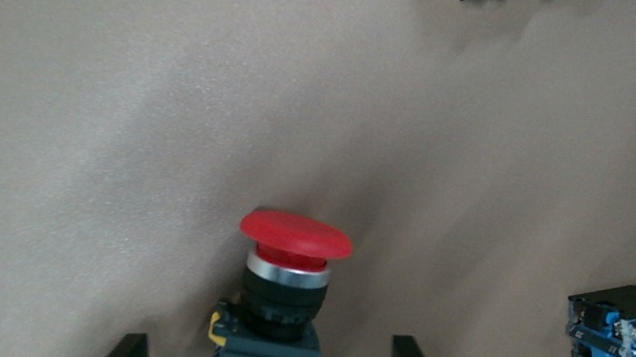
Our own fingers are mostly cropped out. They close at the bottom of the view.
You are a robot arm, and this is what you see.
1. Tell me the sideways offset of the red-capped button at (x=292, y=240) relative to the end effector. Answer in m.
Right 0.009 m
